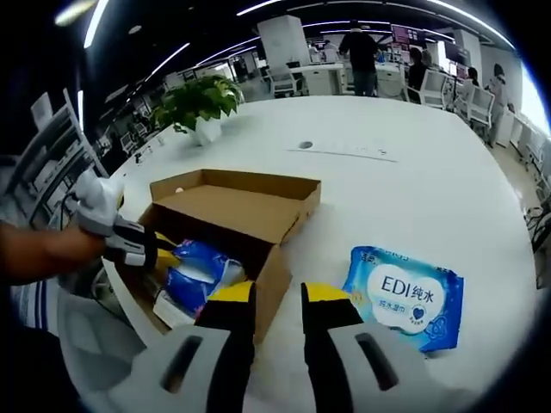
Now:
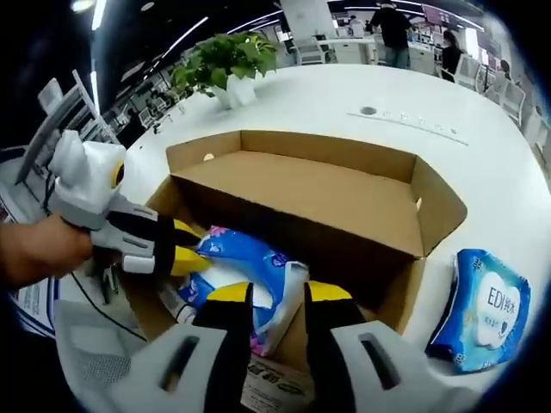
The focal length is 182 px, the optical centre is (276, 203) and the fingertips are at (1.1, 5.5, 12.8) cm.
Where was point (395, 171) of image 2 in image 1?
[299, 194]
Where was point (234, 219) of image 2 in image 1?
[192, 230]
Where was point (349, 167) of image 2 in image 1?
[271, 194]
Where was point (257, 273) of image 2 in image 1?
[209, 267]
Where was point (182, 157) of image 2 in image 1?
[160, 190]
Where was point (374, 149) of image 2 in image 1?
[288, 180]
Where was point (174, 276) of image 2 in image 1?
[156, 269]
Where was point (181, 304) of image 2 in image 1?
[159, 288]
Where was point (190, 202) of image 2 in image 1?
[165, 220]
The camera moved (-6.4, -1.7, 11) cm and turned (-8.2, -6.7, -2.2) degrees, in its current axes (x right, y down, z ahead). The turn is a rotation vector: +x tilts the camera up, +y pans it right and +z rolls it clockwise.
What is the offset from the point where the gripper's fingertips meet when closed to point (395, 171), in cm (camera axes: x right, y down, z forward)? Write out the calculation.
Match in image 1: (299, 194)
Lens distortion: too large to triangulate
Depth by eye ≈ 19.3 cm
Right of the camera ≈ 15.2 cm
Down from the camera ≈ -4.1 cm
From the fingertips = (right, down, depth) − fingertips = (15.2, -4.1, 19.3) − (1.1, 5.5, 12.8) = (14.1, -9.6, 6.5) cm
Would closing now pinch that exact spot? no
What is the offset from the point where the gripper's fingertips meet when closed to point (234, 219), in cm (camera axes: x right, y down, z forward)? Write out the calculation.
Match in image 1: (192, 230)
Lens distortion: too large to triangulate
Depth by eye ≈ 18.9 cm
Right of the camera = (x − centre x) × depth ÷ focal length = (234 − 276) × 18.9 ÷ 182 = -4.4 cm
Down from the camera = (y − centre y) × depth ÷ focal length = (219 − 203) × 18.9 ÷ 182 = 1.7 cm
From the fingertips = (right, down, depth) − fingertips = (-4.4, 1.7, 18.9) − (1.1, 5.5, 12.8) = (-5.5, -3.8, 6.1) cm
Would closing now pinch that exact spot? no
